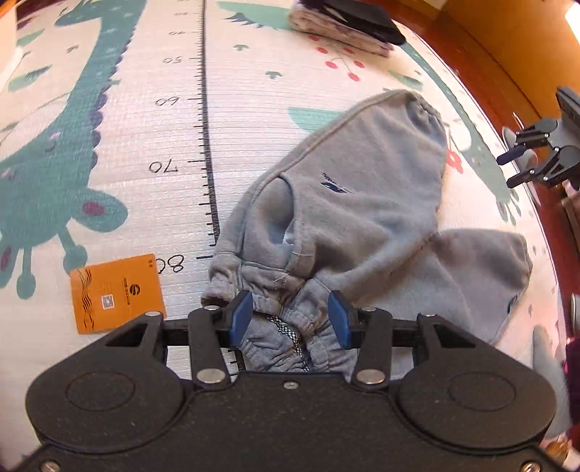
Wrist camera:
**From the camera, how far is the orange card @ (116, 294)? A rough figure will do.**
about 19 centimeters

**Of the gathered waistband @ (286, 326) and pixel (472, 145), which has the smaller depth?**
the gathered waistband @ (286, 326)

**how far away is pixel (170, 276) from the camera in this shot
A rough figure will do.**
about 21 centimeters

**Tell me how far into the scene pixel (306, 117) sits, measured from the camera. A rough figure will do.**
about 33 centimeters

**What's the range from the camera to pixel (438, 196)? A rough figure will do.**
about 32 centimeters

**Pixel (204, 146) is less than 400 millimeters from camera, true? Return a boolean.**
true

